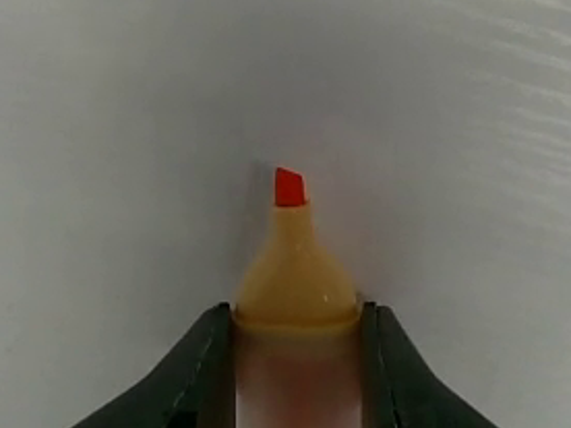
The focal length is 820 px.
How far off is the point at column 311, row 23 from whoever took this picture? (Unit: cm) about 14.2 cm
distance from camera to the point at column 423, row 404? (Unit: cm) about 9.5 cm
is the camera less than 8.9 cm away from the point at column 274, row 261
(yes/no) no
